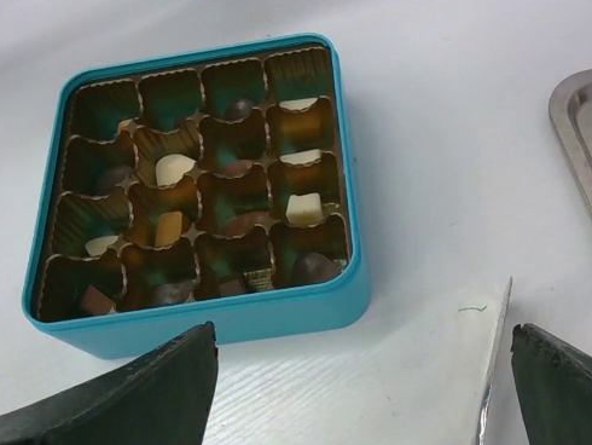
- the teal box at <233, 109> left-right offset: left 9.1 cm
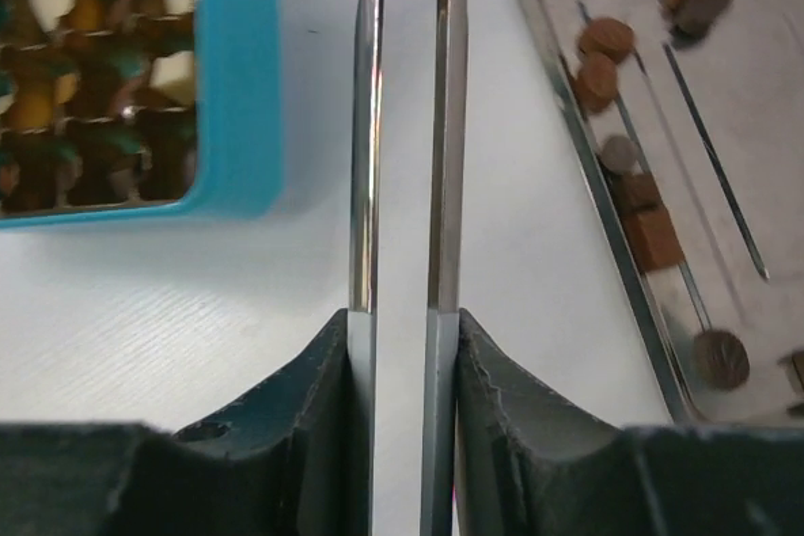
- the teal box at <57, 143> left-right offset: left 17.1 cm
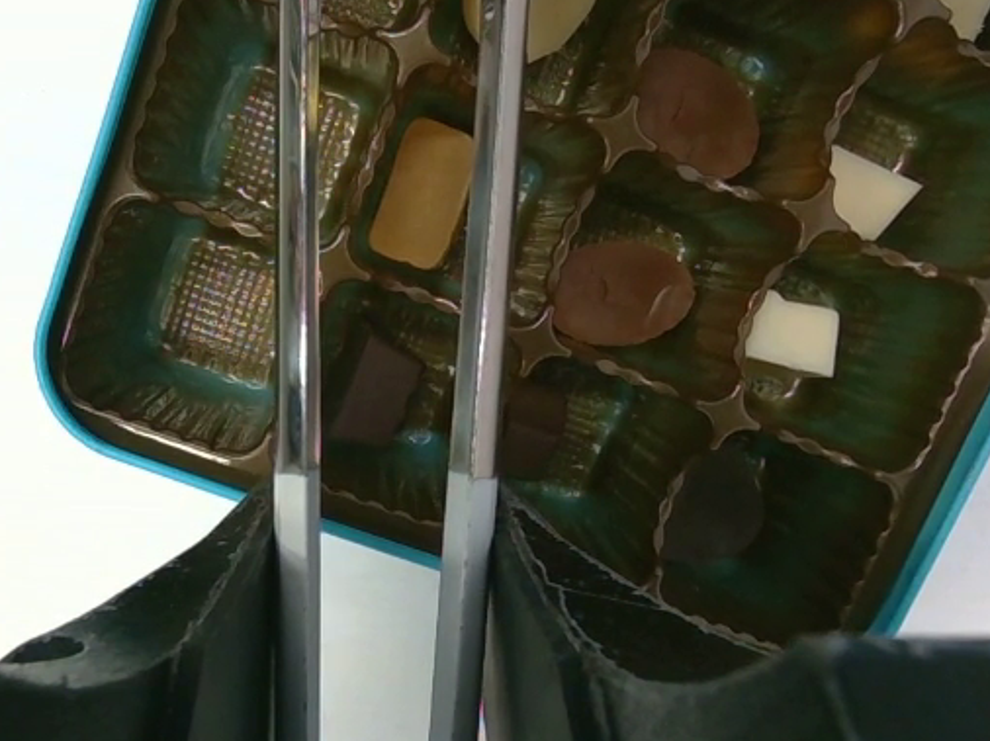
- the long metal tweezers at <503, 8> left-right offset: right 1.7 cm
